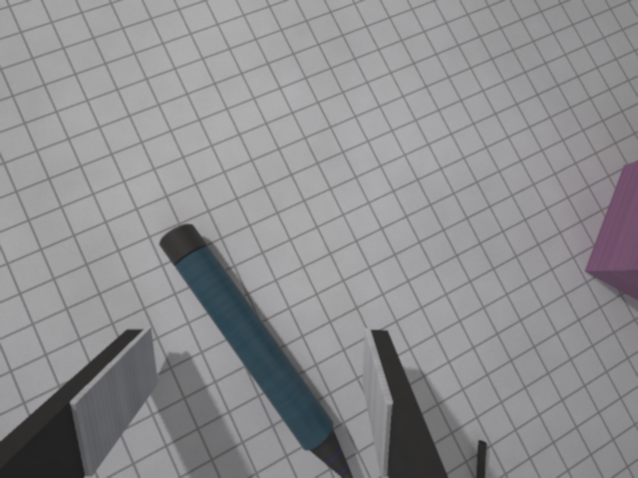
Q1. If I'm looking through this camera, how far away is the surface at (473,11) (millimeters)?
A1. I'd estimate 164 millimeters.

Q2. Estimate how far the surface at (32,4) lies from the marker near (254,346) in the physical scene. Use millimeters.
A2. They're about 173 millimeters apart.

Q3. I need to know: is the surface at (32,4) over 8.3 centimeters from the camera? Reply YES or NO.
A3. YES

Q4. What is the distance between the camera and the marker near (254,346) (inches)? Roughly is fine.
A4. Its depth is about 5 inches.

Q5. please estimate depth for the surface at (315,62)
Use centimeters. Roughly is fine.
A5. I'd estimate 15 centimeters.

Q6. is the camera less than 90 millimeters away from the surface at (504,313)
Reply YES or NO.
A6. NO

